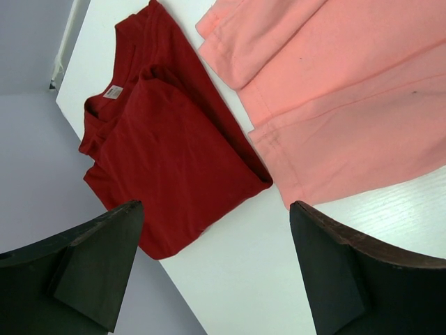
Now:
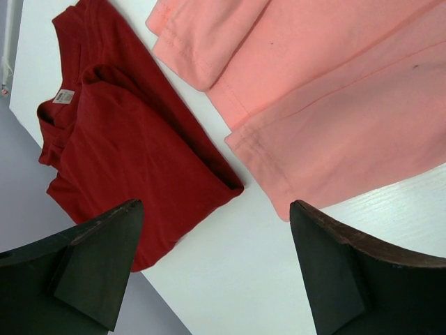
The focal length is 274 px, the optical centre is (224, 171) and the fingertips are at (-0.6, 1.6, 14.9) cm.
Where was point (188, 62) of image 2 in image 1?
[227, 64]
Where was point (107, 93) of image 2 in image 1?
[159, 89]
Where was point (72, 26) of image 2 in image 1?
[132, 31]
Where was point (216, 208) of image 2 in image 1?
[246, 199]
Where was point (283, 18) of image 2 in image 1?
[313, 39]
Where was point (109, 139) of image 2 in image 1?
[152, 131]
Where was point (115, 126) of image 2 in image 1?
[160, 120]
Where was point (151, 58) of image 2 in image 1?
[199, 62]
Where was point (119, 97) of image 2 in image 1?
[169, 93]
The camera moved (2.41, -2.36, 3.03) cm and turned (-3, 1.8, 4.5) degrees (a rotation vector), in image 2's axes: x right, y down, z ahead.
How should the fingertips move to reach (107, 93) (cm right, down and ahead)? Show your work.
Same point in image 1: (159, 89)
Lens distortion: small
Corrected for the turn = (159, 89) rotated by (3, -1.8, -4.5) degrees = (142, 78)
Shift in x = 142 − 107 = 35 px
Pixels from centre = 142 − 224 = -82 px
Depth = (focal length × move right − pixels from centre × move ahead) ÷ shift = (274 × 2.41 − (-82) × 3.03) ÷ 35 = (660.34 − (-248.46)) ÷ 35 = 908.8 ÷ 35 = 26.0 cm
Right of the camera = (x − centre x) × depth ÷ focal length = (107 − 224) × 26.0 ÷ 274 = -11.1 cm
Down from the camera = (y − centre y) × depth ÷ focal length = (93 − 171) × 26.0 ÷ 274 = -7.4 cm
From the fingertips = (right, down, depth) − fingertips = (-11.1, -7.4, 26.0) − (-0.6, 1.6, 14.9) = (-10.5, -9.0, 11.1) cm
Would the fingertips close on that exact spot? no
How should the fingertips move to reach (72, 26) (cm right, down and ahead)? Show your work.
Same point in image 1: (132, 31)
Lens distortion: small
Corrected for the turn = (132, 31) rotated by (3, -1.8, -4.5) degrees = (108, 19)
Shift in x = 108 − 72 = 36 px
Pixels from centre = 108 − 224 = -116 px
Depth = (focal length × move right − pixels from centre × move ahead) ÷ shift = (274 × 2.41 − (-116) × 3.03) ÷ 36 = (660.34 − (-351.48)) ÷ 36 = 1011.82 ÷ 36 = 28.1 cm
Right of the camera ≈ -15.9 cm
Down from the camera ≈ -15.1 cm
From the fingertips = (right, down, depth) − fingertips = (-15.9, -15.1, 28.1) − (-0.6, 1.6, 14.9) = (-15.3, -16.7, 13.2) cm
Would the fingertips close on that exact spot? no
